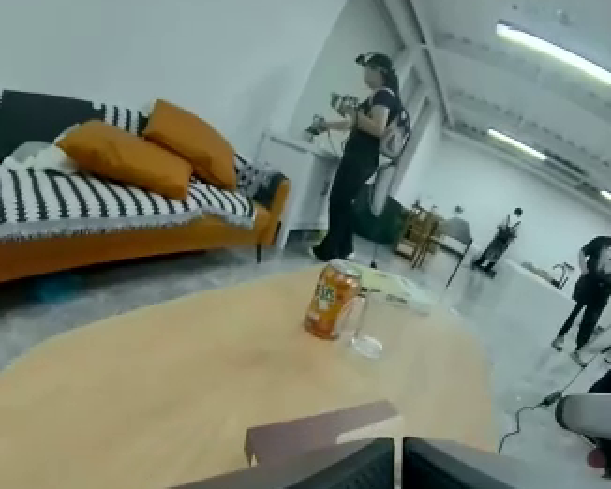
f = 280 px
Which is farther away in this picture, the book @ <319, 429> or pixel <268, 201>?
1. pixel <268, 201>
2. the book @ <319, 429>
1
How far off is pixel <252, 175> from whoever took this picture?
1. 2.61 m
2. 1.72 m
2
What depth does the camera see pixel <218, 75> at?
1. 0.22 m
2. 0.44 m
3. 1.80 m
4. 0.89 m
3
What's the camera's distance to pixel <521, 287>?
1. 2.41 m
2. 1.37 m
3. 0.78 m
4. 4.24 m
1
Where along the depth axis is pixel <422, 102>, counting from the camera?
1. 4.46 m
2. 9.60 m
1
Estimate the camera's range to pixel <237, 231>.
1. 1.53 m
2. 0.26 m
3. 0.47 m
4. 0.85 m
1
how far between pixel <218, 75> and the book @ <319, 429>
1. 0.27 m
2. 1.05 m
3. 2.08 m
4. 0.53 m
3
